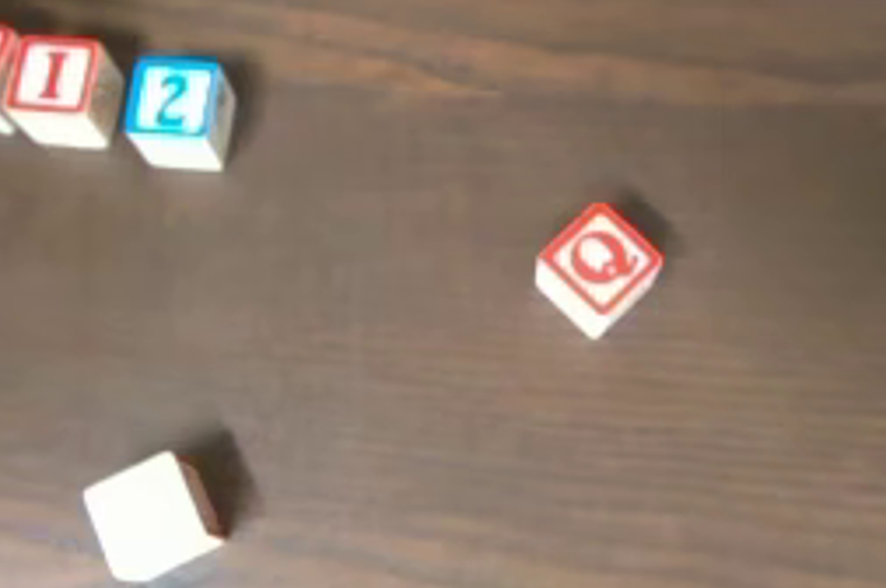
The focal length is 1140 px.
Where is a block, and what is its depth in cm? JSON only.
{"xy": [600, 260], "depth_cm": 37.3}
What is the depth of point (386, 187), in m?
0.417
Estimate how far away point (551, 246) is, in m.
0.376
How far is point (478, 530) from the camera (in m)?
0.379
